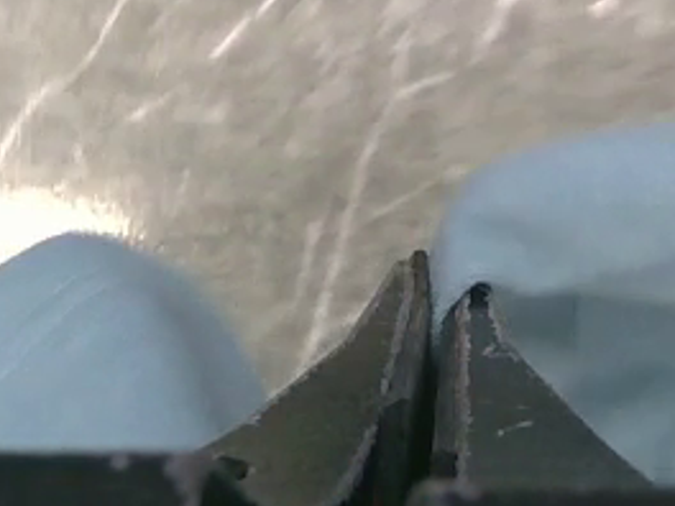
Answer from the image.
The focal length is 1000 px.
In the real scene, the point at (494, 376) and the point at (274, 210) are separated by 0.348 meters, point to point.
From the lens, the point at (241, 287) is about 0.438 meters away.
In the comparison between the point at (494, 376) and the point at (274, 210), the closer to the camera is the point at (494, 376).
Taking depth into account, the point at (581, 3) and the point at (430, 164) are 0.119 meters apart.
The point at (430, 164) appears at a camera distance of 0.461 meters.
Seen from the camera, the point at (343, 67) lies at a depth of 0.456 meters.
